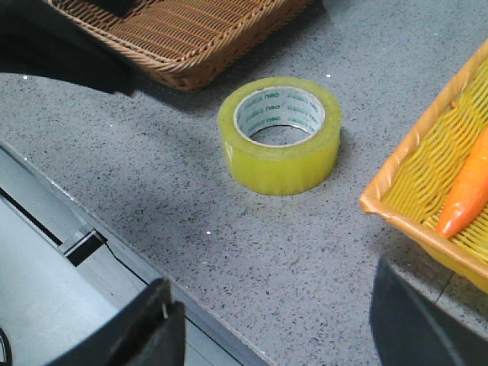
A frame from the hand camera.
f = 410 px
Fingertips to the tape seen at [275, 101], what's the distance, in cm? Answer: The fingertips are 31.5 centimetres from the tape seen at [275, 101].
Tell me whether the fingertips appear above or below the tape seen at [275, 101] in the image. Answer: In the image, the fingertips are below the tape seen at [275, 101].
